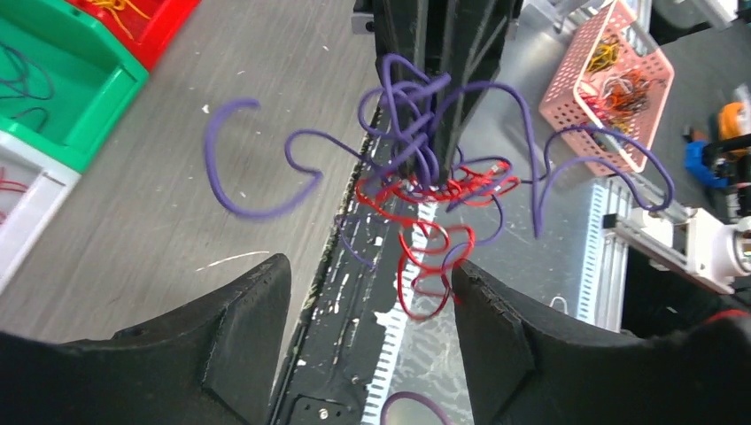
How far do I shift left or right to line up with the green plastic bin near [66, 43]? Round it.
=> 29 centimetres to the left
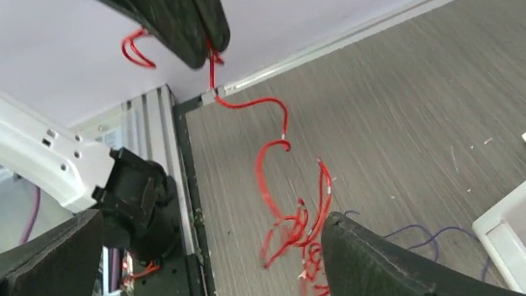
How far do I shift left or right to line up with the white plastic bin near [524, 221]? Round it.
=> 27 centimetres to the right
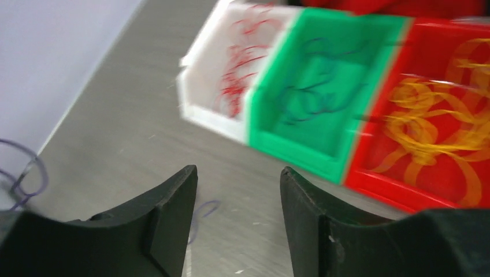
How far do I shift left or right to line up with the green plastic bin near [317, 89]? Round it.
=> 11 centimetres to the right
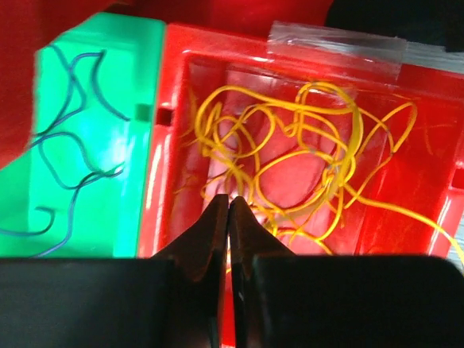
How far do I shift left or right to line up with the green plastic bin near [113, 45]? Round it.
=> 4 centimetres to the left
